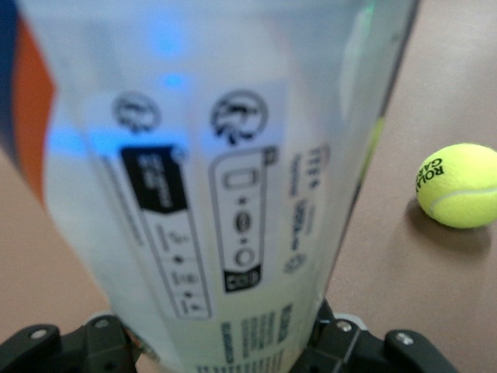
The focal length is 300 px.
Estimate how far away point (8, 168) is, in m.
0.324
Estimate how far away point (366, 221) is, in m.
0.267
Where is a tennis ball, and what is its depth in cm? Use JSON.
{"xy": [456, 179], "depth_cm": 22.6}
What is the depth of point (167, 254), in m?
0.059
